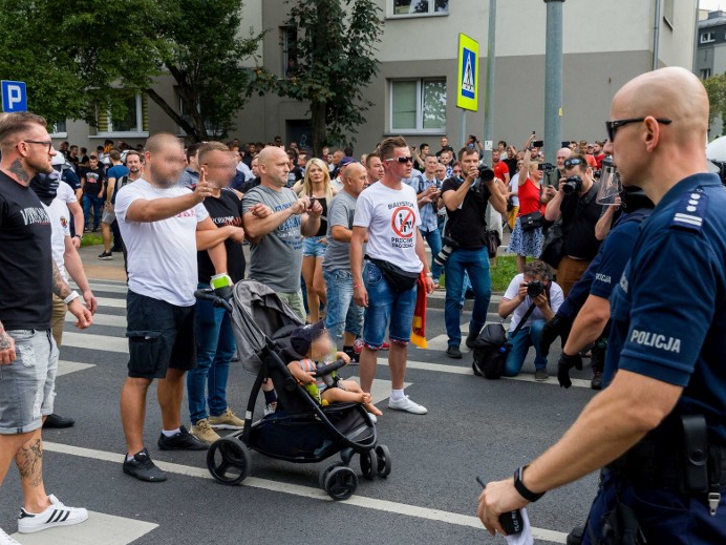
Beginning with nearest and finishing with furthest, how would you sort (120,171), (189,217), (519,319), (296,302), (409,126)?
(189,217)
(296,302)
(519,319)
(120,171)
(409,126)

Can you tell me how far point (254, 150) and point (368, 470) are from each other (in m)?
18.7

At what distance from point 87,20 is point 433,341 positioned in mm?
15510

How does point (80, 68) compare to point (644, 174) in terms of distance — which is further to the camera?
point (80, 68)

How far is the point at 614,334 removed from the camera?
2.12 meters

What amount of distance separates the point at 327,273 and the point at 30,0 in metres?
17.3

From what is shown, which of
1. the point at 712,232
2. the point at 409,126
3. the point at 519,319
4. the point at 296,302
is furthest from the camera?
the point at 409,126

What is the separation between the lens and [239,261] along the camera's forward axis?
6.35 m

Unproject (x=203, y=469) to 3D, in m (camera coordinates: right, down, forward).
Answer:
(-0.99, 1.22, 5.31)

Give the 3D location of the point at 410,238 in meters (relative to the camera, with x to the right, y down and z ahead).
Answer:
(0.36, -0.25, 6.41)

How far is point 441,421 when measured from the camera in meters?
6.27

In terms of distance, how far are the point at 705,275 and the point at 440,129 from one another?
23368 millimetres

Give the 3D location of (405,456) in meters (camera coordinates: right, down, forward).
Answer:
(0.27, 1.19, 5.51)

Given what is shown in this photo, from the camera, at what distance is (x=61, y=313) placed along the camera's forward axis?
6782 mm

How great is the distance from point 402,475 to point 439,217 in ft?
27.9

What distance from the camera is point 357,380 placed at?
7312 mm

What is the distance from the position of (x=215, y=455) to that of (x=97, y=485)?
2.38 feet

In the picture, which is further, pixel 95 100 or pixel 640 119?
pixel 95 100

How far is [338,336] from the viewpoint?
7.88 metres

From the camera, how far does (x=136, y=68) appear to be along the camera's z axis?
2219 cm

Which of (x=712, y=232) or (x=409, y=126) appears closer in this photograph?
(x=712, y=232)

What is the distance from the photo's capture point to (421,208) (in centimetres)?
1147

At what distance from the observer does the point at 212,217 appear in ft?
19.4
